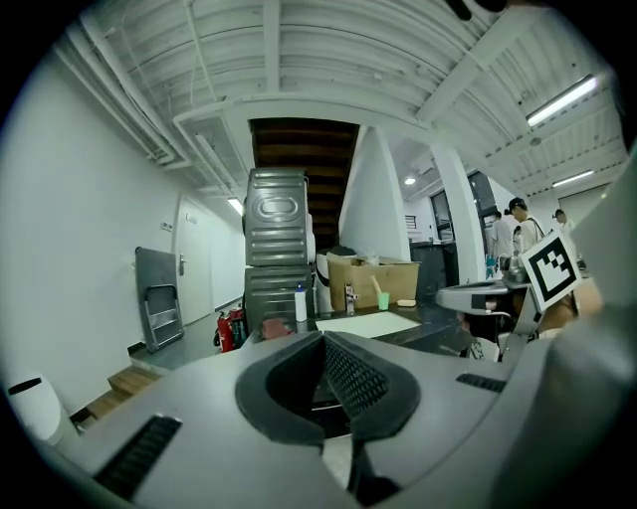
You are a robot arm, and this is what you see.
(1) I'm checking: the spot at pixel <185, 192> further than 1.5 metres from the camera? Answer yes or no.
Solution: yes
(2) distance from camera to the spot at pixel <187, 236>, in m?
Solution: Around 2.05 metres.
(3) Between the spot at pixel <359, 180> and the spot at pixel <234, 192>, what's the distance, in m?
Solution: 2.34 metres or so.
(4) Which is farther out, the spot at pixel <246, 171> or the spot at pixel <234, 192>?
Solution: My answer is the spot at pixel <234, 192>.
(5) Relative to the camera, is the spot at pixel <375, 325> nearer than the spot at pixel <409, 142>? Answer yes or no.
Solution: yes
